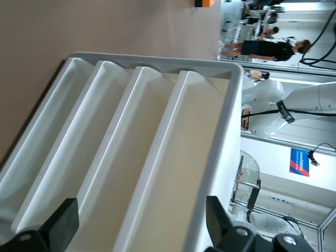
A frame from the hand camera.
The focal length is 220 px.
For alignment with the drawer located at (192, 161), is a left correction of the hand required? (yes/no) No
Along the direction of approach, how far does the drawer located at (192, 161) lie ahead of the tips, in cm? 9.3 centimetres
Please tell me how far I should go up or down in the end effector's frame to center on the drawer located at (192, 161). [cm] 0.4 centimetres up
